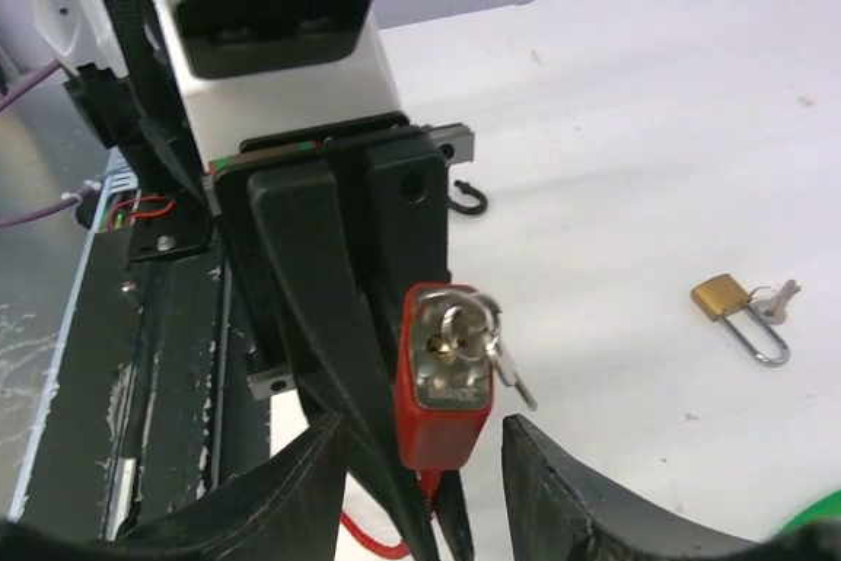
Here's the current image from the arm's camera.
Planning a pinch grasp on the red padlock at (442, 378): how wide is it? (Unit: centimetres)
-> 2.0 centimetres
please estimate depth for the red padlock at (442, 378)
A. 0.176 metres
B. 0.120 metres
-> B
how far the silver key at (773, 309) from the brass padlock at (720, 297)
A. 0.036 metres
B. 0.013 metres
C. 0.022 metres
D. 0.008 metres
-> A
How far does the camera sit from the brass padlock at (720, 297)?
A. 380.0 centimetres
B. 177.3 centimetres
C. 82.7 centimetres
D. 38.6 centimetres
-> D
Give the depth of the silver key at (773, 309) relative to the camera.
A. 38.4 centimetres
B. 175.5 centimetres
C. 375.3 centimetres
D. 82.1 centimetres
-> A
